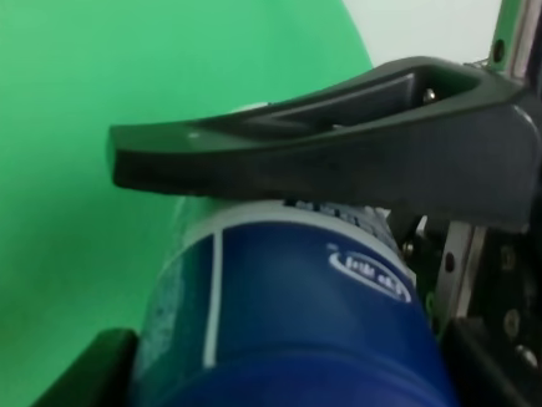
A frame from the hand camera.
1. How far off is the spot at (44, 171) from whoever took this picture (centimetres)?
45.8 centimetres
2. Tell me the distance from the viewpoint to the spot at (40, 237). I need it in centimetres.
44.8 centimetres
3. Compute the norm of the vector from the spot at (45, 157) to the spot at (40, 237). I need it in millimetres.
50 millimetres
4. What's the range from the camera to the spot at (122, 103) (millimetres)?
516 millimetres
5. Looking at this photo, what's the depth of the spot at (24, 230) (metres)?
0.440 metres
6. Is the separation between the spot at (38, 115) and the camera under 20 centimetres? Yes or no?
No
